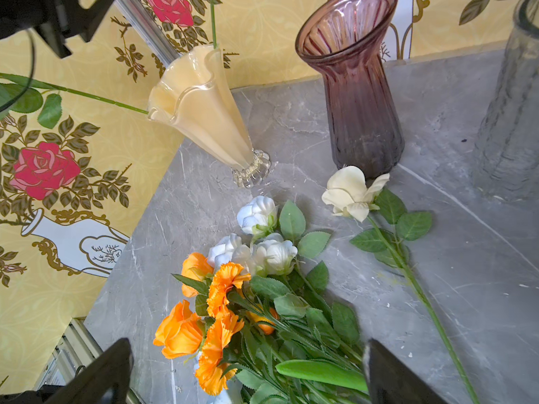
How far would my fingertips travel in a straight line to get to the orange rose located at [179, 332]? Report lengths in centimetres. A rough figure will do. -> 22 cm.
From the wrist camera view, how far is the orange-yellow tulip located at [196, 269] from the fingertips? Report lengths in centimetres. A rough figure will do. -> 31 cm.
I need the distance between the fingertips and the green stem located at [400, 261]. Report lengths in centimetres. A rough figure will do. -> 29 cm.
Horizontally speaking, is the orange marigold located at [229, 277] right of the tool tip? Reply YES or NO. -> NO.
In gripper-forward terms, how far away is the orange marigold located at [229, 277] from the tips? Report lengths in centimetres. A rough figure will do. -> 17 cm.
